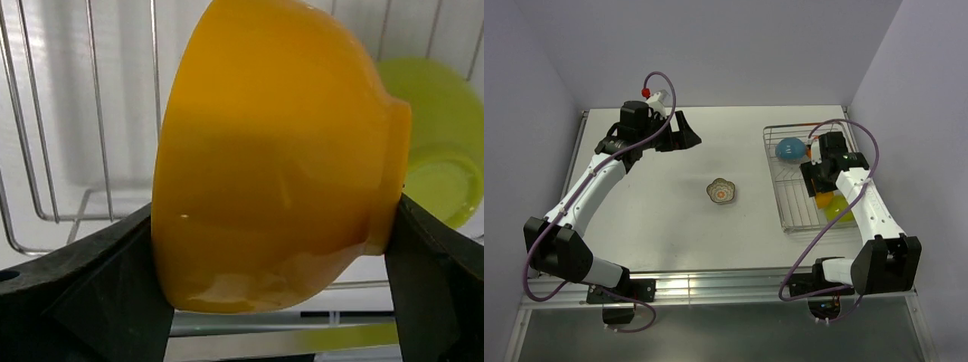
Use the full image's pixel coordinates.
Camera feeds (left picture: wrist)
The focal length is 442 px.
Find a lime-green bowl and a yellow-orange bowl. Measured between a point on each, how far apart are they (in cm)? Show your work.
Lime-green bowl: at (443, 147), depth ≈ 21.8 cm
Yellow-orange bowl: at (271, 157), depth ≈ 10.4 cm
Difference across the image ≈ 7.8 cm
Depth difference = 21.8 − 10.4 = 11.4 cm
Straight-line distance = √(difference across the image² + depth difference²) = √(7.8² + 11.4²) = 13.8 cm
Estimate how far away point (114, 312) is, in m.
0.090
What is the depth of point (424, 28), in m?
0.269
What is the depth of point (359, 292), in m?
0.367
